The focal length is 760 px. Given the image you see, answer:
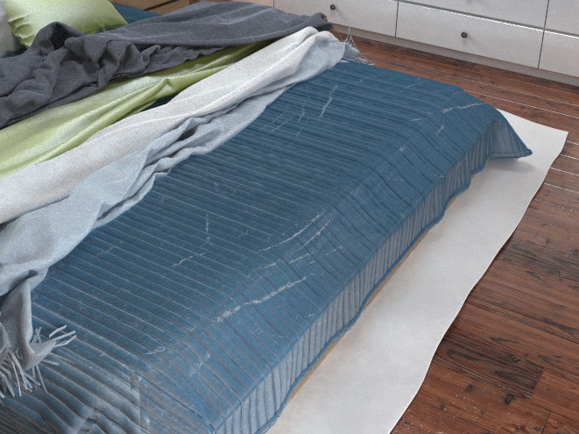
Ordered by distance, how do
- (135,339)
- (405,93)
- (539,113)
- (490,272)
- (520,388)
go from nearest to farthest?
1. (135,339)
2. (520,388)
3. (490,272)
4. (405,93)
5. (539,113)

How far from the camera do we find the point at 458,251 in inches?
94.0

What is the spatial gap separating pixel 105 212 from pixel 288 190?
48 centimetres

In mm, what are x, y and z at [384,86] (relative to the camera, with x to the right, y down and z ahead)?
(348, -472, 2754)

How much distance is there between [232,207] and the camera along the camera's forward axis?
6.70 ft

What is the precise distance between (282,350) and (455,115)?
1256 millimetres

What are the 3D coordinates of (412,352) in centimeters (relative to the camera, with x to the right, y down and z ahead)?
(31, 34, 202)

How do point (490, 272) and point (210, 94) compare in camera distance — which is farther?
point (210, 94)

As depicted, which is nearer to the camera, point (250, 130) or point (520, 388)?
point (520, 388)

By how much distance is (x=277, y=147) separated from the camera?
233cm

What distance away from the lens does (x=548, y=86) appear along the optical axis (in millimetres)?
3577

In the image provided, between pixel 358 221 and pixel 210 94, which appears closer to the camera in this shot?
pixel 358 221

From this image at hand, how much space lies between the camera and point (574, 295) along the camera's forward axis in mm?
2240

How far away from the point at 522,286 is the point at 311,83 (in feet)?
3.39

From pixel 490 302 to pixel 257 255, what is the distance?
74cm

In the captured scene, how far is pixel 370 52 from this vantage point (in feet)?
12.9

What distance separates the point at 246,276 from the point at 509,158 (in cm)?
150

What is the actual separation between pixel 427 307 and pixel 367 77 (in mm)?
1019

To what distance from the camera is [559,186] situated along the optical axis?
2765mm

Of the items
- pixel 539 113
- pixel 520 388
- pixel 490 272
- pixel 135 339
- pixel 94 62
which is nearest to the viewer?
pixel 135 339

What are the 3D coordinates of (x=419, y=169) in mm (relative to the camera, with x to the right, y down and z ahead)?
(400, -143, 2357)

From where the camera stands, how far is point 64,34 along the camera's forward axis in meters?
2.63

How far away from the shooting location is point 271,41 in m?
2.99
